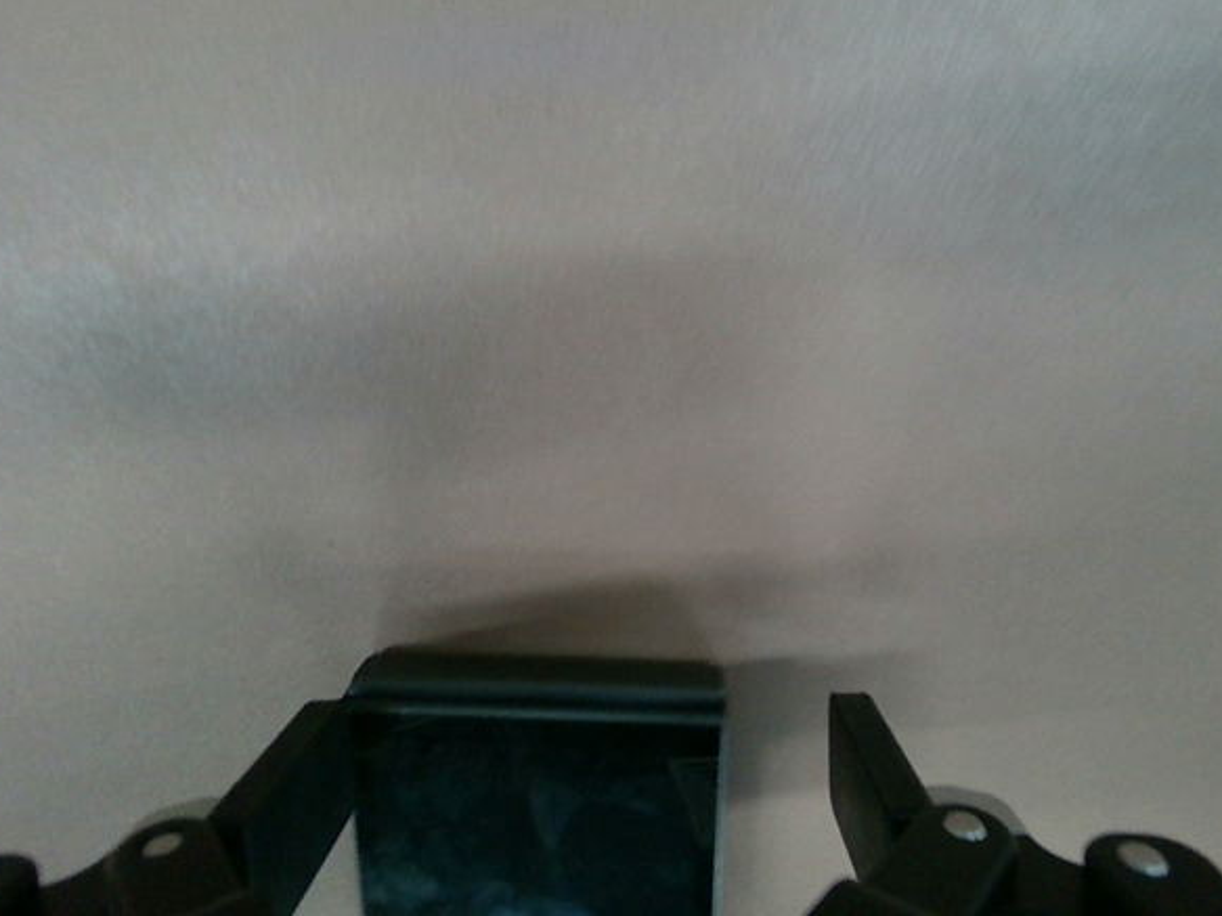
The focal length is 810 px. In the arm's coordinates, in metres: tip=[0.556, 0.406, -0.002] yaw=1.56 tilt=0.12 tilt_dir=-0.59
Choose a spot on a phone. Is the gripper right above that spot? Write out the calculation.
Phone: at (537, 789)
Where the gripper would land: (591, 711)
Gap right in the image ≈ -0.008 m
Gap up in the image ≈ -0.006 m
Image right, in the arm's axes = (cos(yaw), sin(yaw)) = (cos(1.56), sin(1.56)) = (0.011, 1.000)
Image up, in the arm's axes = (-sin(yaw), cos(yaw)) = (-1.000, 0.011)
Move = gap right × image right + gap up × image up = -0.008 × (0.011, 1.000) + (-0.006) × (-1.000, 0.011) = (0.006, -0.008) m
Target = tip + move = (0.556, 0.406) + (0.006, -0.008) = (0.562, 0.398) m
Length of the move = √(0.006² + (-0.008)²) = 0.010 m
Lined up (within 0.02 m)? 0.010 < 0.02, so yes
